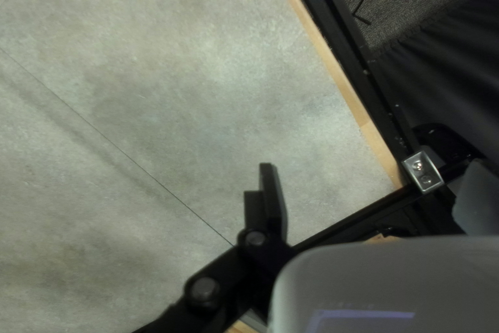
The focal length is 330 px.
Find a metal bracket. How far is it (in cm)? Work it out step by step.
Location: (422, 170)
Edge pixels: (411, 155), (434, 189)
Size in pixels = √((434 − 411)² + (189 − 155)²) = 41 px
Physical size ≈ 3.4 cm
Depth = focal length × physical size / size in pixels = 330 × 3.4 / 41 = 27.4 cm
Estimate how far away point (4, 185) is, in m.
0.278
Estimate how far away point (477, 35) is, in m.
0.793
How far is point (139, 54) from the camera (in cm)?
22.3
